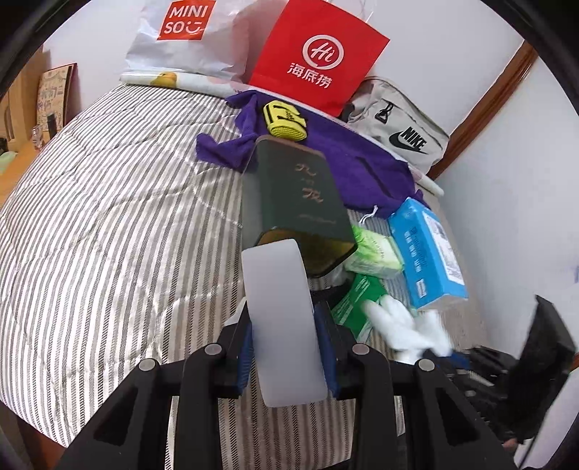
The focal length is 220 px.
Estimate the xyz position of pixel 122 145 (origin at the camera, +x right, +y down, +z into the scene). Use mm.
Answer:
(-199, -129, 193)

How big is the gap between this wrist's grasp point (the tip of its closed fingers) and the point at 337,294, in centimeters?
8.9

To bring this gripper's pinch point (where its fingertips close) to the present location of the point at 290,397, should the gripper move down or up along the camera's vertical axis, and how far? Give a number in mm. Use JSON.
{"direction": "down", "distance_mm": 32}

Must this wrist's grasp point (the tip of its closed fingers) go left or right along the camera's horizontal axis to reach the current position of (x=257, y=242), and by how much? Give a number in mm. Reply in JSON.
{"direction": "left", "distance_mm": 19}

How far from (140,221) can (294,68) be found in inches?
16.79

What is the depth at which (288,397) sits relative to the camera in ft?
0.28

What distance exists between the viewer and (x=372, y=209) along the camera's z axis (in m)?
0.30

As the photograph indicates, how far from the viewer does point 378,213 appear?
0.32m

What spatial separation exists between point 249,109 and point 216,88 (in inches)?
4.54

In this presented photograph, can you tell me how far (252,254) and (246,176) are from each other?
140mm

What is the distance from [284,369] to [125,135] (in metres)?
0.31

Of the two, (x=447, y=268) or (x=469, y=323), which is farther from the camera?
(x=469, y=323)

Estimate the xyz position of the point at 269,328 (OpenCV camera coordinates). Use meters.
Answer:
(-0.008, 0.035, 0.096)

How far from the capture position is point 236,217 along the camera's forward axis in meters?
0.21

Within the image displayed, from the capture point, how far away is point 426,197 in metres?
0.53

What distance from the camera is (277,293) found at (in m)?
0.10

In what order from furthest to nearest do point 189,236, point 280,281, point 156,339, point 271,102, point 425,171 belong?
point 425,171, point 271,102, point 189,236, point 156,339, point 280,281

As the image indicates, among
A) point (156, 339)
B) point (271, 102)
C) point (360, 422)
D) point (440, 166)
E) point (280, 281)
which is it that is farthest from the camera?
point (440, 166)

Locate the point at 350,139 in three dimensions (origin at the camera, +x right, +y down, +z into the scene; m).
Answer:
(0.136, -0.235, 0.411)

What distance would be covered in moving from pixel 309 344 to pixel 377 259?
155 mm

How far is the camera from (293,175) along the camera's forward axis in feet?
0.57

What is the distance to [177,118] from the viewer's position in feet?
0.84

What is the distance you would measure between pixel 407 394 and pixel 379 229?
280mm

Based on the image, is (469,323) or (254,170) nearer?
(254,170)

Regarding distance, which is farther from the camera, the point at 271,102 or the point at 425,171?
the point at 425,171

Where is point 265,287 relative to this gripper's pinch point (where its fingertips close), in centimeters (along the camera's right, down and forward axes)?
(-0.9, -1.8, -3.0)

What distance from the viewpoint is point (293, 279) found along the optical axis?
0.338ft
